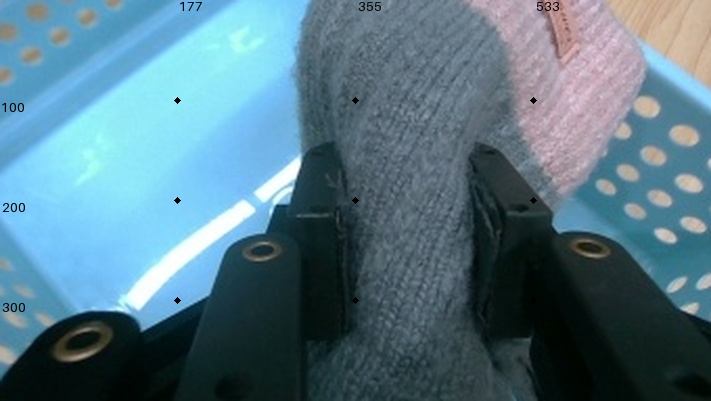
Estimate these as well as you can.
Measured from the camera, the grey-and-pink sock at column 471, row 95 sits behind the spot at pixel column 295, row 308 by 28mm.
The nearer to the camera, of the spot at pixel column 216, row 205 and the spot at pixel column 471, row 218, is the spot at pixel column 471, row 218.
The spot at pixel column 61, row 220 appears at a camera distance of 202mm.
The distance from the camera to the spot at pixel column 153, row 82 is 226mm.
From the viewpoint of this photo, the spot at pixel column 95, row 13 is 212mm away.
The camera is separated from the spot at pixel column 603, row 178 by 185mm.
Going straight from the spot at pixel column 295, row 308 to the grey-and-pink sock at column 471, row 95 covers 56mm.
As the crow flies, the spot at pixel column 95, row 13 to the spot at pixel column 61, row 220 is 97mm.
